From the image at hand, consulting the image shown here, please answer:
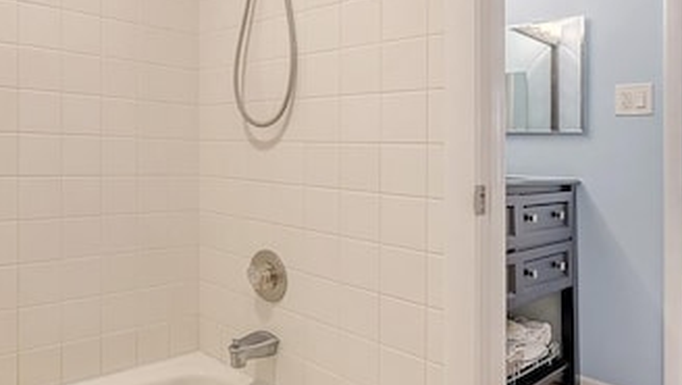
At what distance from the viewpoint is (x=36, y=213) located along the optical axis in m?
1.30

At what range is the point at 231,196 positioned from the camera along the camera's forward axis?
5.26 ft

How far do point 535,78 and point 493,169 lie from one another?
77.9 inches

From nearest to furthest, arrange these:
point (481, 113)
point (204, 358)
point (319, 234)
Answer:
point (481, 113) < point (319, 234) < point (204, 358)

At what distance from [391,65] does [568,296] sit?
6.31 ft

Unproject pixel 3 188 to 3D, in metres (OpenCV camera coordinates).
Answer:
(-0.81, -0.01, 1.23)

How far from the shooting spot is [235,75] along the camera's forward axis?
1.54 m

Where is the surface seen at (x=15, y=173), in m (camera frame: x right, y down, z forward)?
(-0.79, -0.04, 1.25)

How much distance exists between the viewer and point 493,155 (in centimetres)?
117

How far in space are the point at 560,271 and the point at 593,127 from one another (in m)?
0.65

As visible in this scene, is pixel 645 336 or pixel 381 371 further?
pixel 645 336

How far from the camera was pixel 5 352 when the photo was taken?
4.15ft

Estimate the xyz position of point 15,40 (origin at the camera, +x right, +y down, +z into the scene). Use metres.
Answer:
(-0.79, -0.37, 1.23)

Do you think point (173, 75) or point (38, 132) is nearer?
point (38, 132)

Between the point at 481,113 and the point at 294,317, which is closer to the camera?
the point at 481,113

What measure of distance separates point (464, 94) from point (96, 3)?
957 mm

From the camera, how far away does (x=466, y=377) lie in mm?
1164

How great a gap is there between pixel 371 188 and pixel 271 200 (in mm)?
323

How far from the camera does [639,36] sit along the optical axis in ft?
8.75

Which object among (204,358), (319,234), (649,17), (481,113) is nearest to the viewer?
(481,113)

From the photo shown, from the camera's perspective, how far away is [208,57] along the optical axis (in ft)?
5.37

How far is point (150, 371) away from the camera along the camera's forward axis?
1.54 metres

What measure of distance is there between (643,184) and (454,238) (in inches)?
71.4
